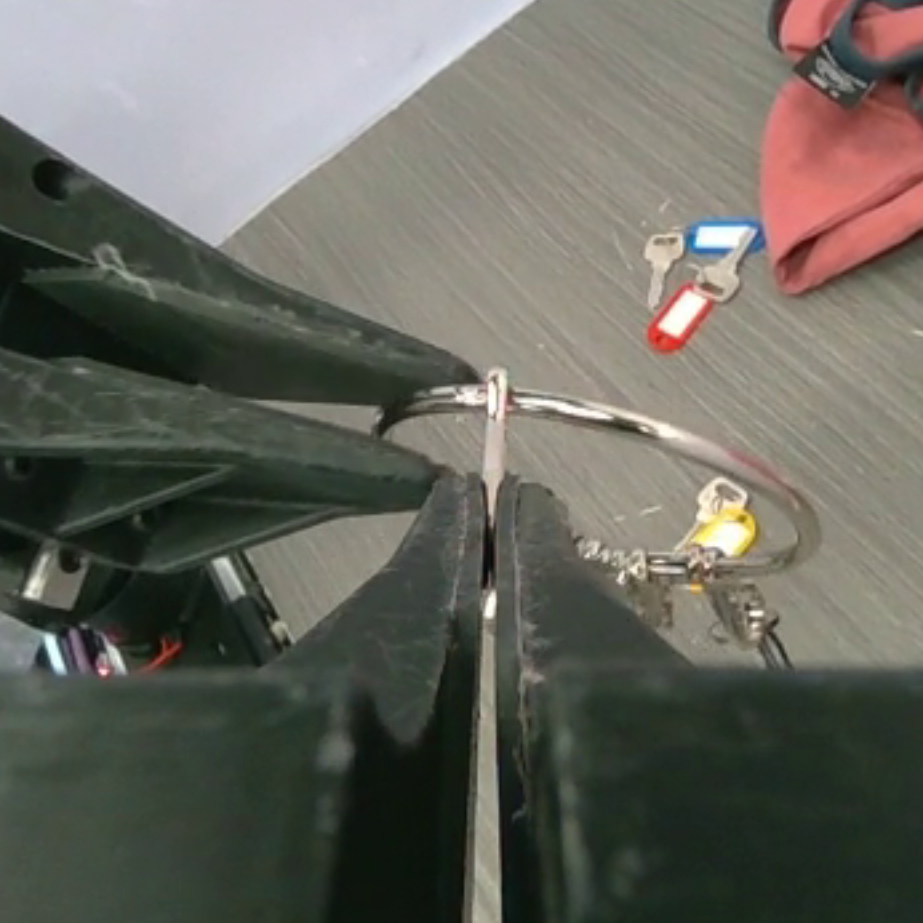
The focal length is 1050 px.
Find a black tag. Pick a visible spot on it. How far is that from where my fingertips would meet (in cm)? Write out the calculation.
Where the fingertips would meet: pixel (490, 503), depth: about 14.9 cm
Black tag: pixel (820, 65), depth: about 55.9 cm
Forward = object depth - fingertip depth = 55.9 - 14.9 = 41.0 cm
Right of the fingertips: about 17.1 cm
Down from the fingertips: about -18.5 cm
Straight-line distance = sqrt(forward^2 + right^2 + down^2) = sqrt(41.0^2 + 17.1^2 + (-18.5)^2) = 48.1 cm
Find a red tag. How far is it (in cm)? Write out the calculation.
Location: (684, 313)
Opposite edges: (656, 350), (701, 290)
Span in pixels = sqrt((701 - 656)^2 + (350 - 290)^2) = 75 px
Physical span: about 4.4 cm
Distance = focal length * physical span / span in pixels = 1050 * 4.4 / 75 = 61.6 cm
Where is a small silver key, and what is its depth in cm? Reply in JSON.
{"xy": [665, 246], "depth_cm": 63.2}
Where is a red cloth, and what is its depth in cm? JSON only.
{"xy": [868, 177], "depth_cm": 57.0}
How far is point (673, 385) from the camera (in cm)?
58.2
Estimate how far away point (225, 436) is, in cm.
17.0
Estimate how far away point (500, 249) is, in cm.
68.2
